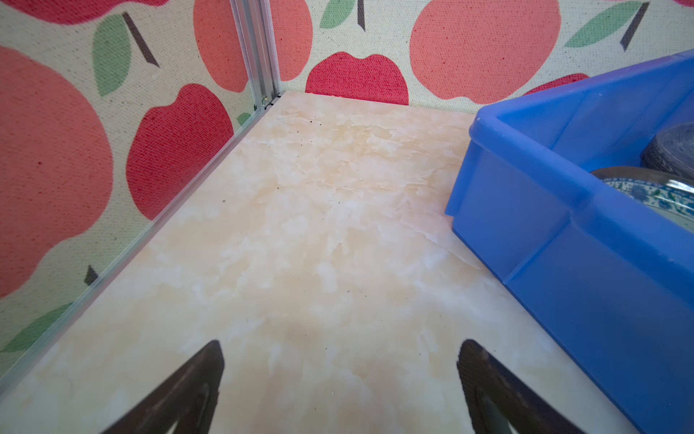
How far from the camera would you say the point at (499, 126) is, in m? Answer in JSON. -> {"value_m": 0.136}
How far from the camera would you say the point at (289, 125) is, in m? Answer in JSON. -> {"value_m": 0.332}
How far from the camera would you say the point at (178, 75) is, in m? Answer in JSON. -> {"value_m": 0.284}
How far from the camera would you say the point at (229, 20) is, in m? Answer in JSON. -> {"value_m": 0.351}
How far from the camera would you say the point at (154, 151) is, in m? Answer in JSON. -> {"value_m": 0.271}
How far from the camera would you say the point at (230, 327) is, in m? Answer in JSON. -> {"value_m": 0.162}
